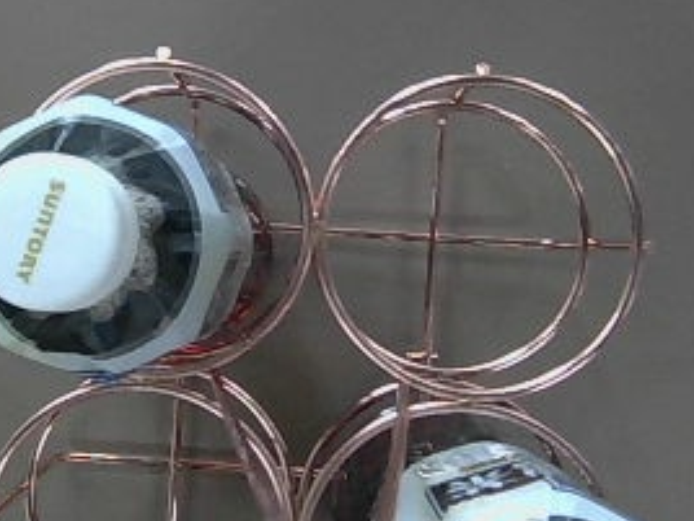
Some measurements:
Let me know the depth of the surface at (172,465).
About 0.437 m
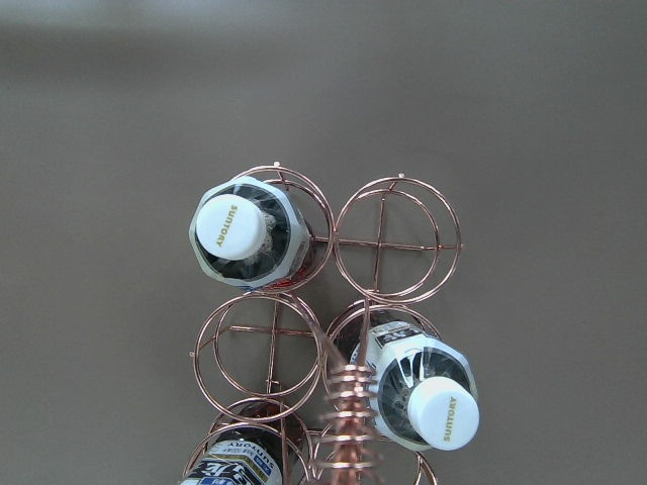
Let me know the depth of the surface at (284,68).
About 0.436 m
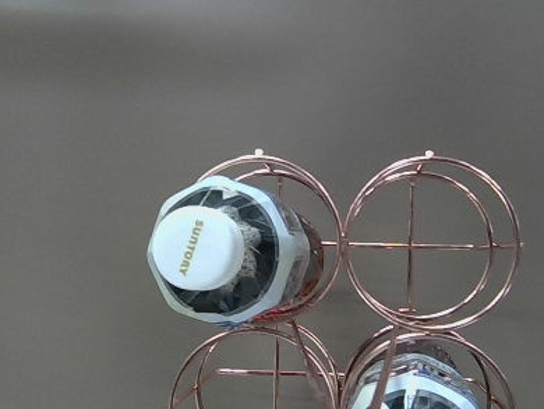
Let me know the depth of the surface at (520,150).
About 0.482 m
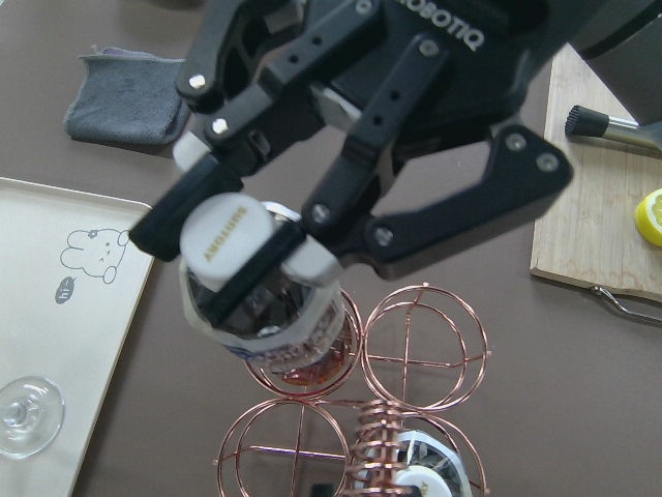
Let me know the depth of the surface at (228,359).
About 0.455 m
